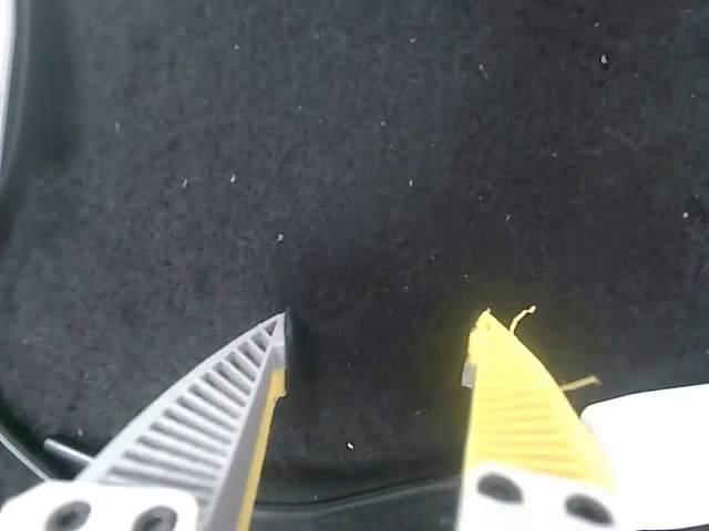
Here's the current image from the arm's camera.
Input: Can you tell how far the spot at pixel x=36, y=377 is from the camera in centimeters? Number only.
Output: 12.0
Input: what is distance of the spot at pixel x=346, y=346 to the camera
Answer in centimeters. Number only.
Output: 12.8
Input: Does the spot at pixel x=188, y=86 lie beyond 20 cm of the camera?
Output: No
Input: Would the spot at pixel x=171, y=254 be more than 6.9 cm from the camera in this shot?
Output: Yes
Input: How far does the camera sit from the spot at pixel x=684, y=45 in centimeters? Number only.
Output: 12.7
Input: Depth of the spot at pixel x=353, y=405 from the viewer in centimeters? Number only.
Output: 13.0
Input: Find the distance between the spot at pixel x=506, y=181 and the camera. Answer in centimeters. Number only.
Output: 12.6
